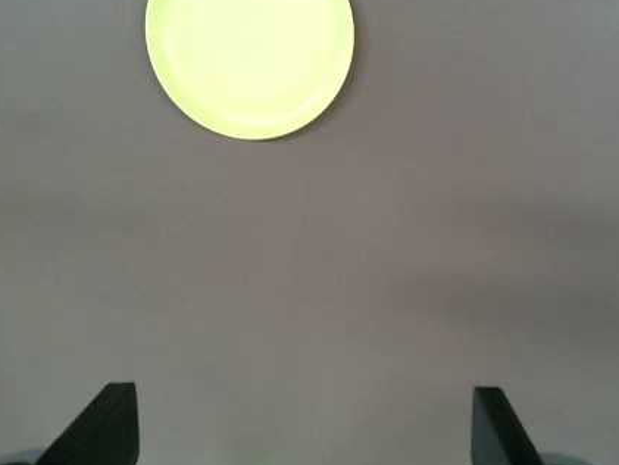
What is the distance between the surface at (203,47) and the surface at (221,193), measured point to point? (in centimeters) A rough figure will do. Format: JSON
Answer: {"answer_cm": 14}
Does the surface at (383,373) appear deeper in the image than the surface at (203,47)? Format: JSON
Answer: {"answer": true}
How far is the surface at (221,193) from where the picture was taken? (in centimeters) A rough figure will do. Format: JSON
Answer: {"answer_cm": 56}
The surface at (150,222) — depth? (in centimeters) A rough figure will do. Format: JSON
Answer: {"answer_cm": 58}
whether the surface at (441,21) is farther from the viewer than the surface at (318,243)
Format: JSON
Answer: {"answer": false}
Is the gap between the camera and the surface at (578,322) smaller than 34 cm? Format: JSON
Answer: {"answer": false}
